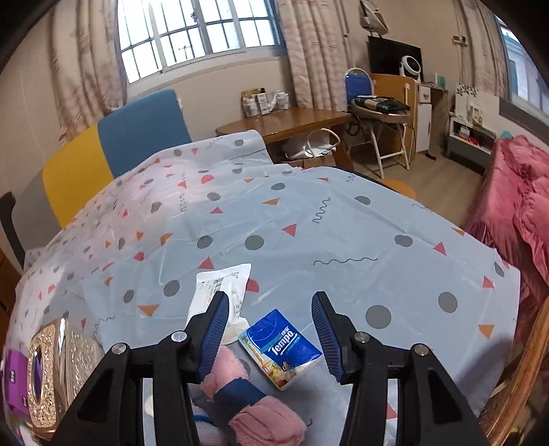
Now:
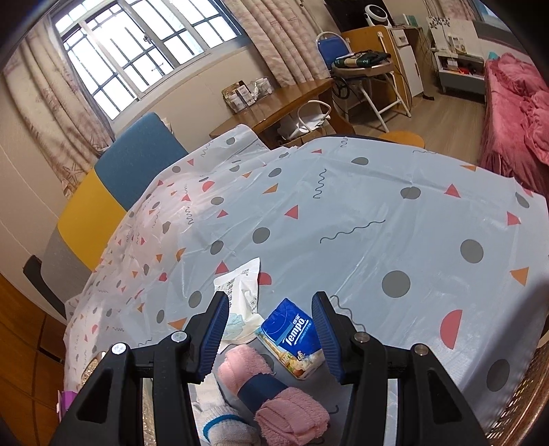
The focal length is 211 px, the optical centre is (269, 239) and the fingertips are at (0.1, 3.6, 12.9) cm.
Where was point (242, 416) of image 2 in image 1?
[211, 419]
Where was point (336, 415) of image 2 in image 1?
[310, 427]
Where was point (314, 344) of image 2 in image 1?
[301, 357]
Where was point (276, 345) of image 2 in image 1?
[260, 352]
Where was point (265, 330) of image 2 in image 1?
[251, 335]
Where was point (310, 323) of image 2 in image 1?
[298, 336]
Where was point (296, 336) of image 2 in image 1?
[284, 347]
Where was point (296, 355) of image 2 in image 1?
[281, 366]
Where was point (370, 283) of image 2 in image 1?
[355, 311]
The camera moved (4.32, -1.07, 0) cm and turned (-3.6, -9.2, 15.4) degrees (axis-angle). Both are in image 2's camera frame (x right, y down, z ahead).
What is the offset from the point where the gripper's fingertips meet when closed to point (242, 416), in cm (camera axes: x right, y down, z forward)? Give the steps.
In image 1: (211, 419)
Lens distortion: too large to triangulate
Depth by eye ≈ 17.1 cm
Right of the camera ≈ -3.0 cm
Down from the camera ≈ 19.6 cm
From the fingertips = (right, down, depth) - fingertips = (-3.0, 19.6, 17.1) - (0.1, 3.6, 12.9) = (-3.1, 16.0, 4.2) cm
Would the fingertips close on that exact spot? no
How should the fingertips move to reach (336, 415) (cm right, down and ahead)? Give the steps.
In image 1: (310, 427)
Lens distortion: too large to triangulate
Depth by eye ≈ 13.6 cm
Right of the camera ≈ 6.2 cm
Down from the camera ≈ 16.1 cm
From the fingertips = (right, down, depth) - fingertips = (6.2, 16.1, 13.6) - (0.1, 3.6, 12.9) = (6.1, 12.5, 0.7) cm
Would the fingertips close on that exact spot? no
